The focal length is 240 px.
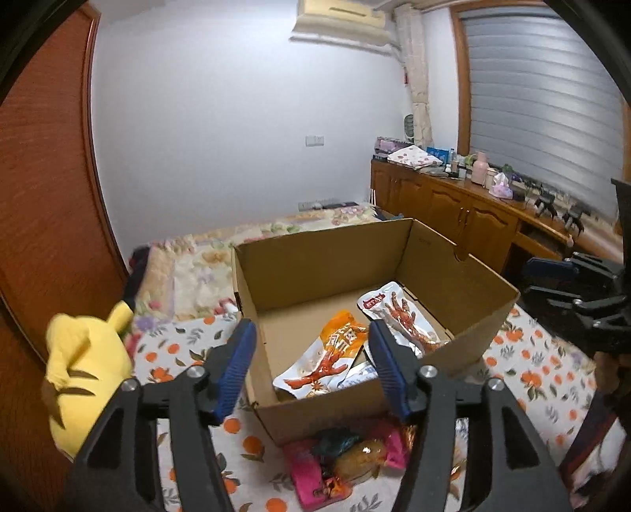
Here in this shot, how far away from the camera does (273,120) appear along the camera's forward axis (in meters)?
1.734

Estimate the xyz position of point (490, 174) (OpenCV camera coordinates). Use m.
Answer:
(1.200, -0.596, 1.245)

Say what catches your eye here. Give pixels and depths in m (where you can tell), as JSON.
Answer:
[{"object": "open cardboard box", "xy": [323, 240], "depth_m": 0.363}, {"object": "yellow plush toy", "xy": [83, 366]}, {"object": "orange packet", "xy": [335, 347], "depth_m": 0.302}, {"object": "silver packet", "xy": [357, 374], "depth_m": 0.275}, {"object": "orange-print bedspread", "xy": [532, 374]}]

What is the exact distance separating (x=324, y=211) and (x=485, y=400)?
1.521m

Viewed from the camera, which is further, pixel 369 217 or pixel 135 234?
pixel 135 234

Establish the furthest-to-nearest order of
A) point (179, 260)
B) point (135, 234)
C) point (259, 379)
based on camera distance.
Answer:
1. point (135, 234)
2. point (179, 260)
3. point (259, 379)

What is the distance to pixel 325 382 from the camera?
0.852ft

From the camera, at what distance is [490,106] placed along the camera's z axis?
1.197 meters

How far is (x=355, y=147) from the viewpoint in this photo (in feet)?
6.882

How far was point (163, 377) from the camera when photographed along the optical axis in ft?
0.861

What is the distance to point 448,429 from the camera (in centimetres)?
4.6

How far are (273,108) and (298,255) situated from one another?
72.45 inches

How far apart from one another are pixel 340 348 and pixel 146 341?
313mm

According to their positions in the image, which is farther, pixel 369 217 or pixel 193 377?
pixel 369 217

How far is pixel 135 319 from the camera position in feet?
1.905

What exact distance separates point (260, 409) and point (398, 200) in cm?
212.5

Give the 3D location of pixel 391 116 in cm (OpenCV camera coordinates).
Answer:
(77.5, -146.0, 202.7)

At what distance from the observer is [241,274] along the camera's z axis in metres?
0.313
